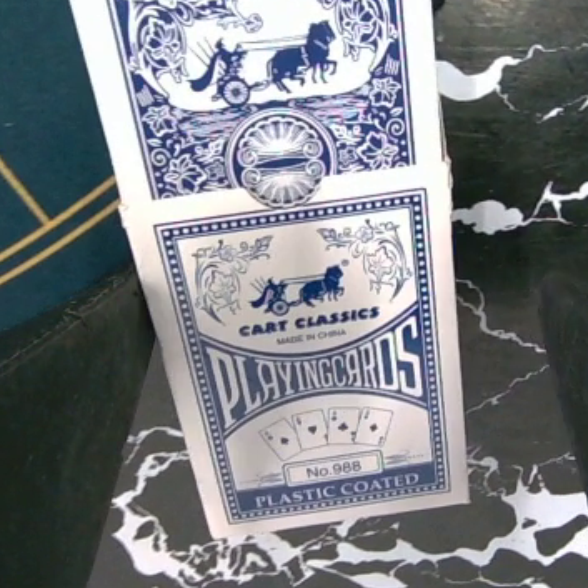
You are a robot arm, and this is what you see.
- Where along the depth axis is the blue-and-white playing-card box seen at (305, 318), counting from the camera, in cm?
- 13.8 centimetres
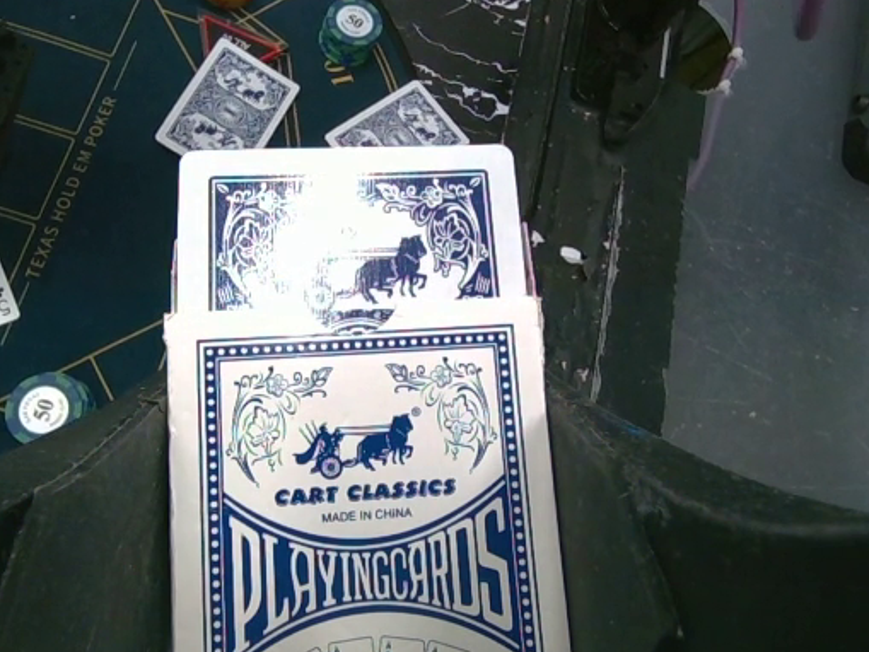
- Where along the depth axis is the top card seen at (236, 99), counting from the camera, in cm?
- 45.8 centimetres
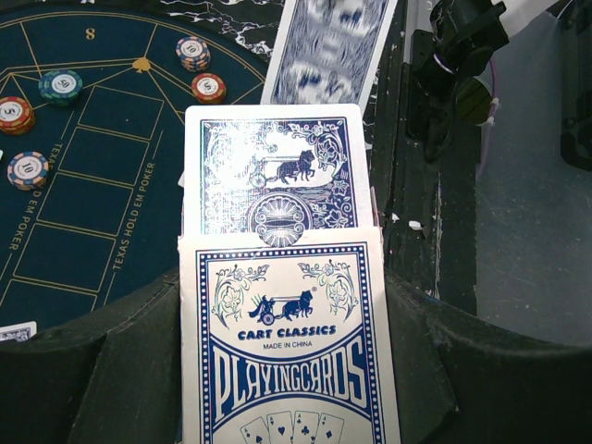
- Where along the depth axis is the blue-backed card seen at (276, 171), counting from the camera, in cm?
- 12.4 centimetres
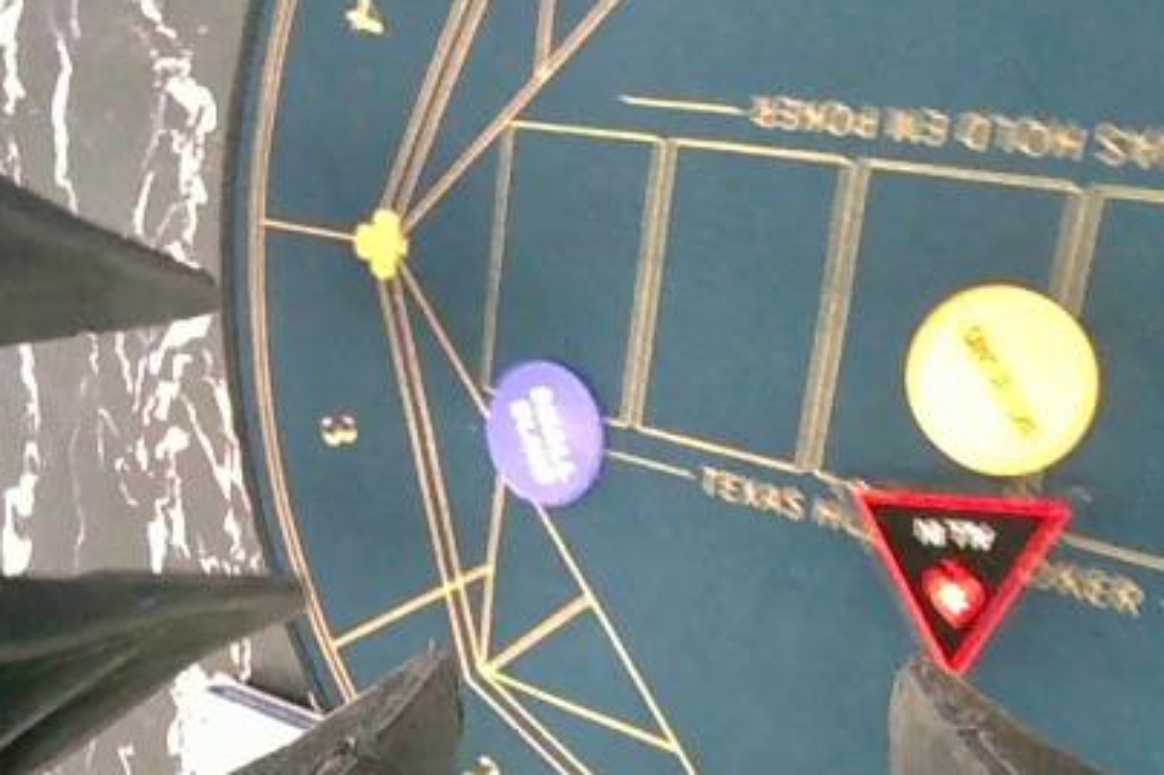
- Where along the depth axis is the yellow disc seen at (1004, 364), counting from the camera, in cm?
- 29.6 centimetres
